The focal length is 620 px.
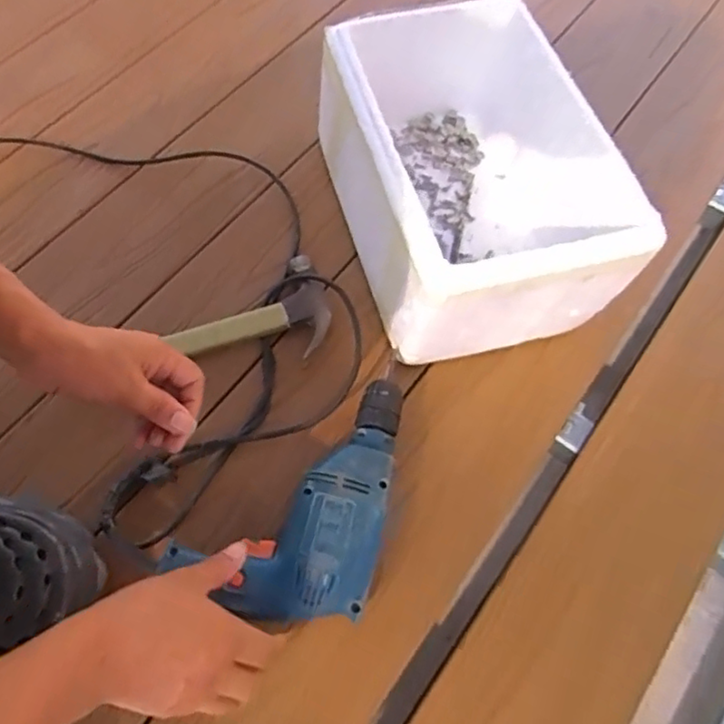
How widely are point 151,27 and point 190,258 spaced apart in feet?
1.328

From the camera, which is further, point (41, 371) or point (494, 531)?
point (494, 531)

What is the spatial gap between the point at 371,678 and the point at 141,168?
1.977 ft

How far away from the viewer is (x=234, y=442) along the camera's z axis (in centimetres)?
58.9

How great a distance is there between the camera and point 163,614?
0.404 m

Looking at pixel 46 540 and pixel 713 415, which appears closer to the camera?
pixel 46 540

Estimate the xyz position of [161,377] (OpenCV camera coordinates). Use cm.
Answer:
(-16.2, 1.2, 47.3)

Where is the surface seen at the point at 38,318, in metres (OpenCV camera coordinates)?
(-0.231, -0.031, 0.408)

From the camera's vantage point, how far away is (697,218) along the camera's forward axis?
2.733ft

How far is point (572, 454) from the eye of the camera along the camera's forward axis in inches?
27.03

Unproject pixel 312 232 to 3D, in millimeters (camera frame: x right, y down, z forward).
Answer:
(-63, -152, 714)

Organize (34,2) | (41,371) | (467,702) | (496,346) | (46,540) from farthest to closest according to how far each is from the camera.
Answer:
1. (34,2)
2. (496,346)
3. (467,702)
4. (46,540)
5. (41,371)

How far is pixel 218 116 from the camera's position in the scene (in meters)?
0.751

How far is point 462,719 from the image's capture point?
1.840ft

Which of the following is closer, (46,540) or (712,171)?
(46,540)

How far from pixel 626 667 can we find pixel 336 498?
0.312 meters

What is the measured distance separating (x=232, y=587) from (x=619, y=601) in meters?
0.369

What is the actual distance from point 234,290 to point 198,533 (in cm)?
26.4

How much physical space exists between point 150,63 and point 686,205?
725mm

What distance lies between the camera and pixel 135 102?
75.9 centimetres

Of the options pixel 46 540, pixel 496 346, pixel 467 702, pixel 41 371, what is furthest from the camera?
pixel 496 346

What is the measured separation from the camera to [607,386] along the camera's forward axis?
2.712 feet

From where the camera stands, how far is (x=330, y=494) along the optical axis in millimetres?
536
